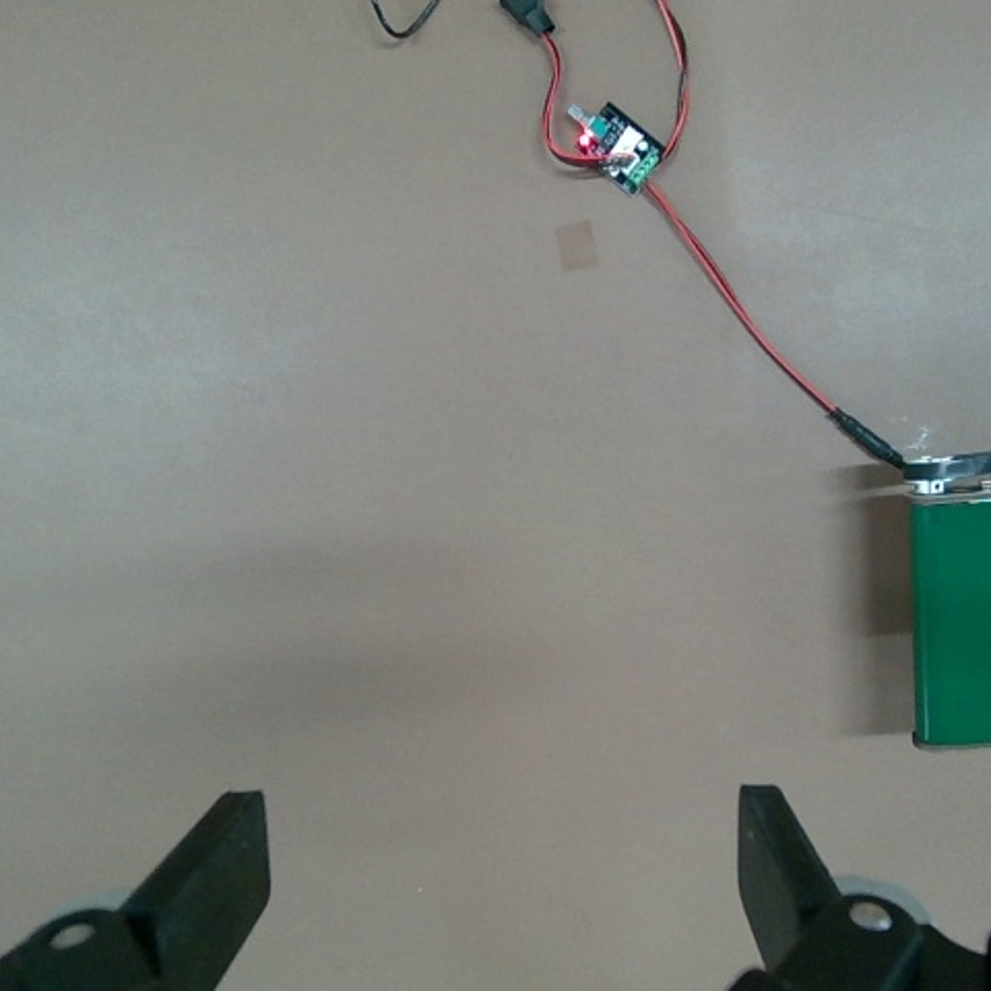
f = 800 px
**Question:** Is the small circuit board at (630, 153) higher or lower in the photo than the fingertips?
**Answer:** higher

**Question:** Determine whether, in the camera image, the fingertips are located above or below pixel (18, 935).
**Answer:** above

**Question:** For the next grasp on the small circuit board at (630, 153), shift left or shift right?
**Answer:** right

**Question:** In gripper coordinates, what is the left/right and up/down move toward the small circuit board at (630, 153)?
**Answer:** right by 2.2 inches; up by 10.0 inches

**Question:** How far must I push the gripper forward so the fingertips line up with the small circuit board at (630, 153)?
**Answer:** 14.3 inches

